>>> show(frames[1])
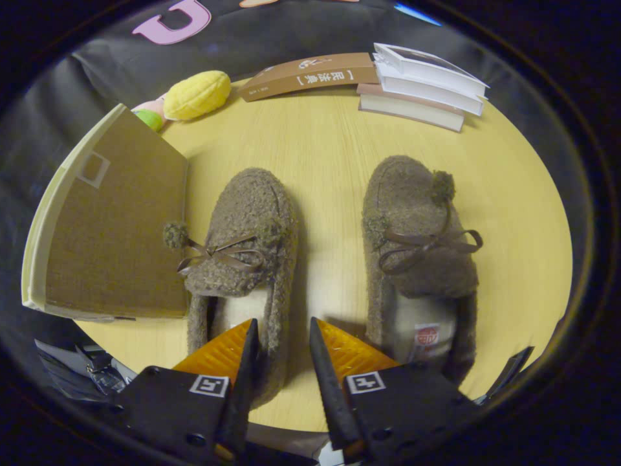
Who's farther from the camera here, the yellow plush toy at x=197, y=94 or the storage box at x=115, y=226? the yellow plush toy
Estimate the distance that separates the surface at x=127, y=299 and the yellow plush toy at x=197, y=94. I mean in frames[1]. 44.2 centimetres
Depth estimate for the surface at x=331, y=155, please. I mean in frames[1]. 24.9 centimetres
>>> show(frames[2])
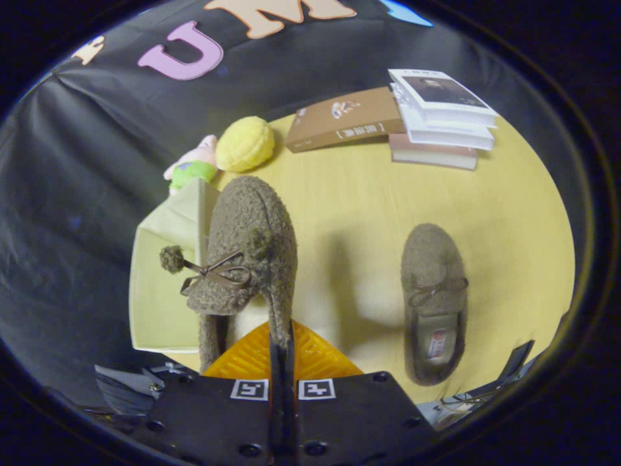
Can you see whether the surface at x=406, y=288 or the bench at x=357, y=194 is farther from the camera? the bench at x=357, y=194
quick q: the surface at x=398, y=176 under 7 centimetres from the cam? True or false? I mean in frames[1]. false
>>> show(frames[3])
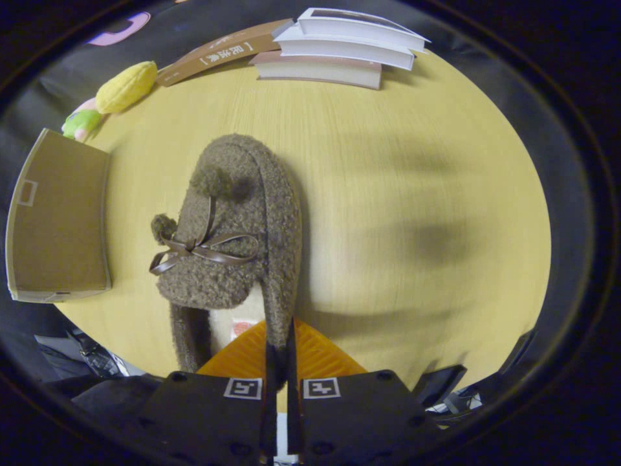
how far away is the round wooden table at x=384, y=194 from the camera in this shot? 18.5 centimetres
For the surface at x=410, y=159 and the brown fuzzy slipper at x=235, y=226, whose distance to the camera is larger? the surface at x=410, y=159
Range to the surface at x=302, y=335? 11.5 centimetres
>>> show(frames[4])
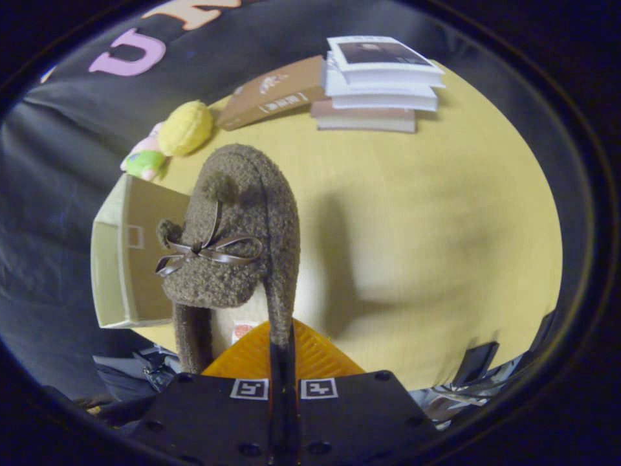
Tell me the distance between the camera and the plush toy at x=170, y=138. 39.3 centimetres
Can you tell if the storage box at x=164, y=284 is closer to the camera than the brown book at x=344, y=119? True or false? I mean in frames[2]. true
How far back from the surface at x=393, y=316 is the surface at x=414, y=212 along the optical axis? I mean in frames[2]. 5.8 centimetres
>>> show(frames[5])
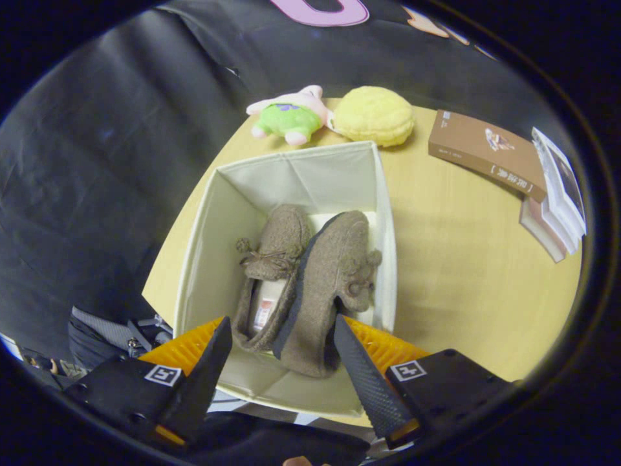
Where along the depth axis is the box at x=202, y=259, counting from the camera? 21.2 centimetres
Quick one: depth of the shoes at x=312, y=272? 20.0 centimetres
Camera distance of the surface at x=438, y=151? 34.6 centimetres
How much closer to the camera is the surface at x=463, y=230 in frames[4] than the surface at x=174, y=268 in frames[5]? 18.1 centimetres
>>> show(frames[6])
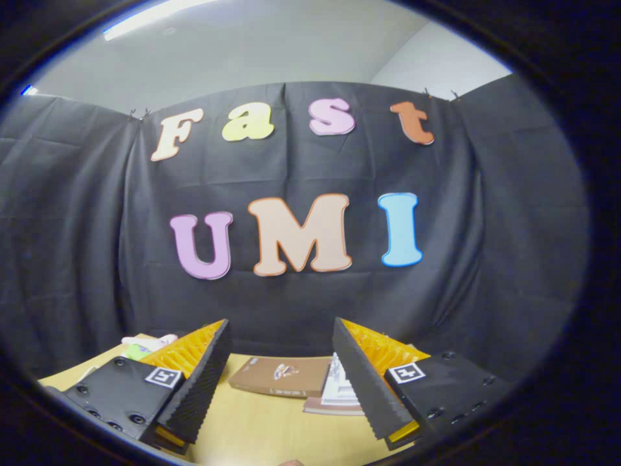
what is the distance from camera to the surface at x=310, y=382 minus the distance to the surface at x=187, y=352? 34.4 centimetres
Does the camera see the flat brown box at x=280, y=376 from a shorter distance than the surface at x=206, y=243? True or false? true
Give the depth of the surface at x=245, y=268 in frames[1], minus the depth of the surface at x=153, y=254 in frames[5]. -63.9 centimetres
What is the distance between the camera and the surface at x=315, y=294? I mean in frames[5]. 18.8 centimetres
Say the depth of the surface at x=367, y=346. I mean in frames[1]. 9.9 centimetres
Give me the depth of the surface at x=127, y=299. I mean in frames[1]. 11.8 centimetres
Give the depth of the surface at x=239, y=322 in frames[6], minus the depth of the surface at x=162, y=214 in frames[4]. 50.5 centimetres
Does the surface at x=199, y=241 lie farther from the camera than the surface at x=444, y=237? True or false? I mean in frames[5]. false
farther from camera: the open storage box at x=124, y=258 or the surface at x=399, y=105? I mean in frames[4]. the surface at x=399, y=105
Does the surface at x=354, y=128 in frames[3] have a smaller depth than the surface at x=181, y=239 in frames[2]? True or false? true
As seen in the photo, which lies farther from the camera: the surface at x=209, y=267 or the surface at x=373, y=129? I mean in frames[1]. the surface at x=373, y=129
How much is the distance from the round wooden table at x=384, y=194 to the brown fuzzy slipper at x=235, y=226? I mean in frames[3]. 13.6 centimetres
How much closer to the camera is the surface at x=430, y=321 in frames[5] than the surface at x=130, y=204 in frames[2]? 52.6 centimetres
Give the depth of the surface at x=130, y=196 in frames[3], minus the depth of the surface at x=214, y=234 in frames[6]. -61.9 centimetres
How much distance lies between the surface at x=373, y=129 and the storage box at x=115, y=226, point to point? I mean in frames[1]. 34.0 centimetres
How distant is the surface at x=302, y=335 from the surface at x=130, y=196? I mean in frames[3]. 28.8 centimetres
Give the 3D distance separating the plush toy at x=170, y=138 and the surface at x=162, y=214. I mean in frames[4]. 26.7 centimetres
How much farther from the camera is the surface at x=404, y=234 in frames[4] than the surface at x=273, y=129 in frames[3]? 5.6 centimetres
